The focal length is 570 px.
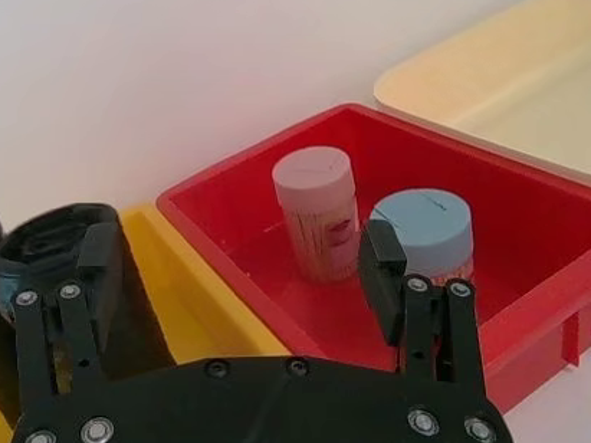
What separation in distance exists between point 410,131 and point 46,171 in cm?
26.5

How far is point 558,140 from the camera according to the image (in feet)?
1.685

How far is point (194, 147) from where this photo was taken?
456 millimetres

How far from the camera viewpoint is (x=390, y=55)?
1.804 ft

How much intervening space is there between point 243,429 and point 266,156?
1.148 ft

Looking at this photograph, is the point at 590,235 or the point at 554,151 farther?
the point at 554,151

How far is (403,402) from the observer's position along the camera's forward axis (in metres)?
0.117

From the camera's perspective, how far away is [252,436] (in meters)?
0.107

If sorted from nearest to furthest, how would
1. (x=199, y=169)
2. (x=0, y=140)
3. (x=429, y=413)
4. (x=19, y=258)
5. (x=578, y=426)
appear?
(x=429, y=413) → (x=19, y=258) → (x=578, y=426) → (x=0, y=140) → (x=199, y=169)

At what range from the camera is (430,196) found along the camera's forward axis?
1.035 feet

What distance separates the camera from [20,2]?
34.2cm

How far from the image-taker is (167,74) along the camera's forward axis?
421 mm

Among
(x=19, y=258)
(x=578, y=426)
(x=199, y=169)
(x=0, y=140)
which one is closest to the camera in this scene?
(x=19, y=258)

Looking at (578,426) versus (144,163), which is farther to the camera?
(144,163)

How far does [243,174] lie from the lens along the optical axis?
43.8 centimetres

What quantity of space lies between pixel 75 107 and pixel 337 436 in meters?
0.347

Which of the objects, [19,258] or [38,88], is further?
[38,88]

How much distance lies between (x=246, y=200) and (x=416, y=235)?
0.184 m

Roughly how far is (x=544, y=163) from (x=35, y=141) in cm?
33.2

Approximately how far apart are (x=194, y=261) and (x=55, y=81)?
0.163 metres

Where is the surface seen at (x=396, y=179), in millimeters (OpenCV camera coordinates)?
(76, -33, 445)

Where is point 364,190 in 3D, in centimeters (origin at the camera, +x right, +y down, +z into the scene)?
(5.6, -2.6, 48.0)

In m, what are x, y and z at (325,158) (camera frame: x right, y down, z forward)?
(0.019, -0.042, 0.379)
